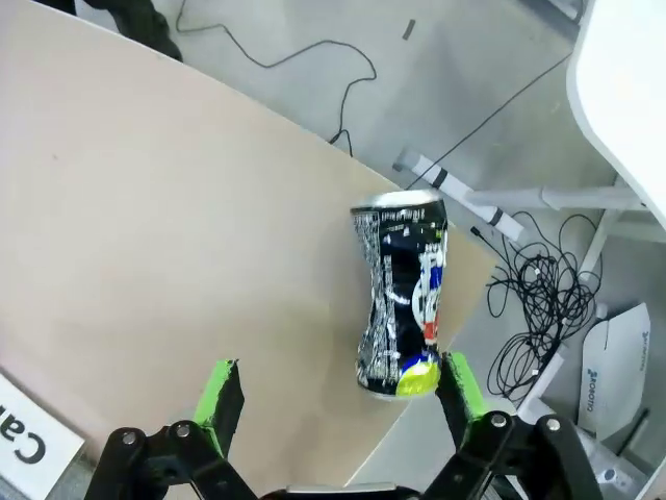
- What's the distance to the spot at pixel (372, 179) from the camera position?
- About 0.229m
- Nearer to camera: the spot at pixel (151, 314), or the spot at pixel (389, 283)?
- The spot at pixel (389, 283)
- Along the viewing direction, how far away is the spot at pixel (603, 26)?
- About 0.229m
